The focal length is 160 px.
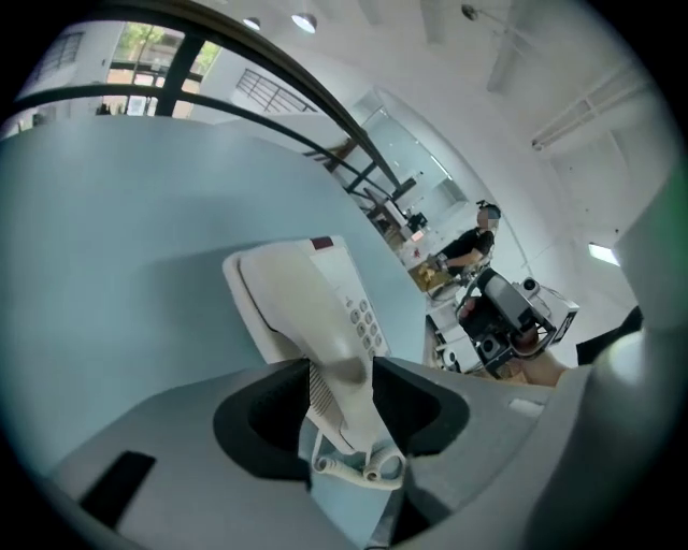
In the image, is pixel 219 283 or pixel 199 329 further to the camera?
pixel 219 283

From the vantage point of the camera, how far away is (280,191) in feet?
1.12

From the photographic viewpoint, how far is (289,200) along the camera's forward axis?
13.73 inches

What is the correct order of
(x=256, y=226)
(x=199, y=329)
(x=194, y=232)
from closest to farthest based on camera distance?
(x=199, y=329), (x=194, y=232), (x=256, y=226)

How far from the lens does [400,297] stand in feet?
1.61

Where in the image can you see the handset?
(311, 310)

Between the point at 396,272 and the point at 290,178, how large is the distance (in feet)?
1.54

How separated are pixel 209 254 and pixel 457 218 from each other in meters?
4.52

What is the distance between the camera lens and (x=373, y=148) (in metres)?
1.00

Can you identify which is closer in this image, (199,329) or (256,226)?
(199,329)

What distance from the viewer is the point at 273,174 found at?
1.196 feet

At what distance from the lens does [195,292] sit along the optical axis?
0.447ft

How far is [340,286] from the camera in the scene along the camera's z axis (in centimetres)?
19.7

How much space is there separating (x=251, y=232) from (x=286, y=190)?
19.8 cm

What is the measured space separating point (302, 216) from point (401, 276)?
1.393 ft

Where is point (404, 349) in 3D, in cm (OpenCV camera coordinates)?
(14.4, 17.7, 35.1)

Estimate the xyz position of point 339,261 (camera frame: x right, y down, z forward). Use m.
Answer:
(-0.006, -0.018, 0.208)

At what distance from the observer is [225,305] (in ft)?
0.50
